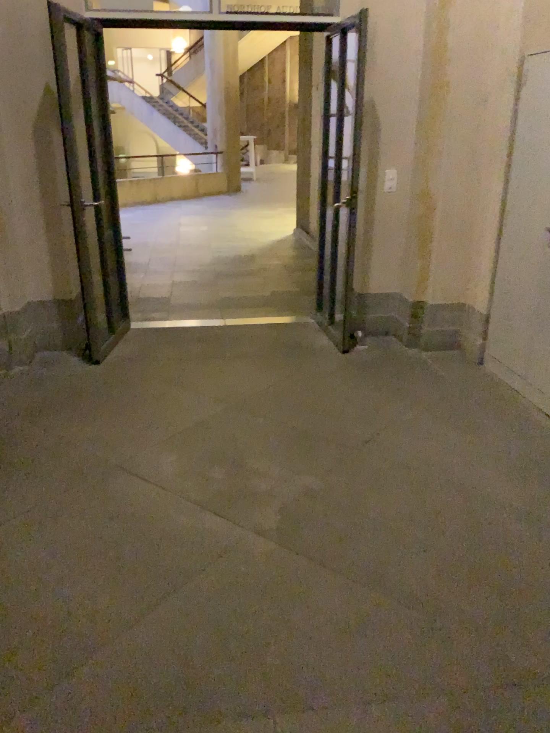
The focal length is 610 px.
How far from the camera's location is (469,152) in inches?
155

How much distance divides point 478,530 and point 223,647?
1128 mm

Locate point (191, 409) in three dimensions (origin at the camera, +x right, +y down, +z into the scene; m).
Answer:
(-0.46, 0.29, 3.44)

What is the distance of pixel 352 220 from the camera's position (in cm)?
453

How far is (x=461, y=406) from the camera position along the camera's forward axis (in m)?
3.47

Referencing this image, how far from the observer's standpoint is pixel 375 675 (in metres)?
1.78

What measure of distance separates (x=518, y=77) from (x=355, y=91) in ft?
3.88

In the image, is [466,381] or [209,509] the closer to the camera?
[209,509]

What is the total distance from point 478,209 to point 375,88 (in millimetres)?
1079

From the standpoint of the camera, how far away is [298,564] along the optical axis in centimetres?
224

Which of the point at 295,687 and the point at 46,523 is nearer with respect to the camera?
the point at 295,687

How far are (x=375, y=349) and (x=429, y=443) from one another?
1370 mm

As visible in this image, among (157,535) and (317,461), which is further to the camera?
(317,461)

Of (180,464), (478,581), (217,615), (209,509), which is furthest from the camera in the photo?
(180,464)

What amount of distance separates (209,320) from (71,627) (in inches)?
127

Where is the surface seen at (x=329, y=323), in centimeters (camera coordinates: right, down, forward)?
(44, -28, 485)

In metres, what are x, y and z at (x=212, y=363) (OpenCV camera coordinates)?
(-0.41, 0.03, 4.09)

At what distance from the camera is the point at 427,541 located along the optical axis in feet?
7.75

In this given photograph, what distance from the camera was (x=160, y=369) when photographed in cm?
401

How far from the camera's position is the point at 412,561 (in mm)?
2252

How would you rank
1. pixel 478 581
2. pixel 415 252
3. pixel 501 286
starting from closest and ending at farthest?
pixel 478 581 < pixel 501 286 < pixel 415 252

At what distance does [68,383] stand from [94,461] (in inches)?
40.5

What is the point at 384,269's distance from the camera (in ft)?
14.6
